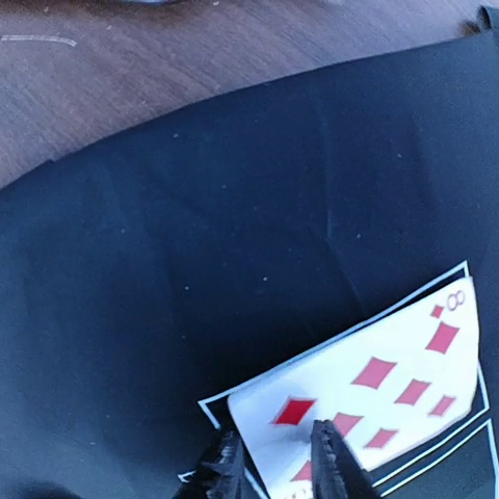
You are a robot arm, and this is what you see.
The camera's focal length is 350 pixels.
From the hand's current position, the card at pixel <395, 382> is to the right.
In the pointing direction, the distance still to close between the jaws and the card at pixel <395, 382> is 1.5 centimetres.
